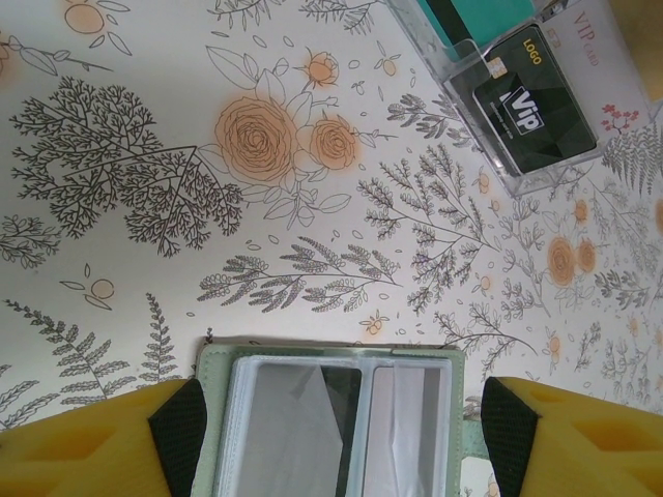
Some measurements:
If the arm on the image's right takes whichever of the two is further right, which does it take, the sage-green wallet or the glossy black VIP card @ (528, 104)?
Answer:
the glossy black VIP card
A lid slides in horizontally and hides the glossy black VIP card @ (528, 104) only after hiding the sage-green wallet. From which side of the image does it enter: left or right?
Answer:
left
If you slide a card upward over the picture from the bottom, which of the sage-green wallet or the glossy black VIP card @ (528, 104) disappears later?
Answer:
the glossy black VIP card
